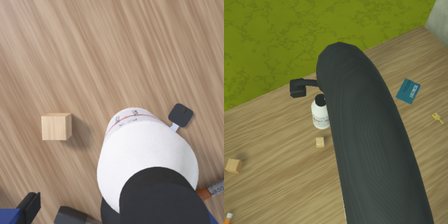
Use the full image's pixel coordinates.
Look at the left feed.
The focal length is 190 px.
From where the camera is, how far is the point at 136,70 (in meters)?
0.178

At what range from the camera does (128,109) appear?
17.3 cm

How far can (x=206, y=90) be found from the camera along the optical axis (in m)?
0.178

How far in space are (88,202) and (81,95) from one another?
0.350ft

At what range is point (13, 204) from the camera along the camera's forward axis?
19.8cm

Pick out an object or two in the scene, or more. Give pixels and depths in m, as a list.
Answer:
- plug (72, 217): 0.184 m
- cube (56, 126): 0.165 m
- key (179, 117): 0.179 m
- bottle (148, 172): 0.071 m

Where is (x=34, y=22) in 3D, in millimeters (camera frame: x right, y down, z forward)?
(-69, -80, 175)

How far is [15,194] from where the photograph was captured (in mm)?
197

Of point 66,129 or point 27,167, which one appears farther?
point 27,167

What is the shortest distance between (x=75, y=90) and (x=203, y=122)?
0.123 metres

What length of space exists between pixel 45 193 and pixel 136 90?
0.136m

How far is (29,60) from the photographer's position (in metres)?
0.179

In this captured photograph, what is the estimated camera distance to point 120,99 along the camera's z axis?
0.595 ft

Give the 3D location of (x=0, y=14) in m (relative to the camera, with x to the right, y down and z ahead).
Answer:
(-0.099, -0.087, 0.175)

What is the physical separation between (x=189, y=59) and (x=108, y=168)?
0.132m

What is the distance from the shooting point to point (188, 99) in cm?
18.0
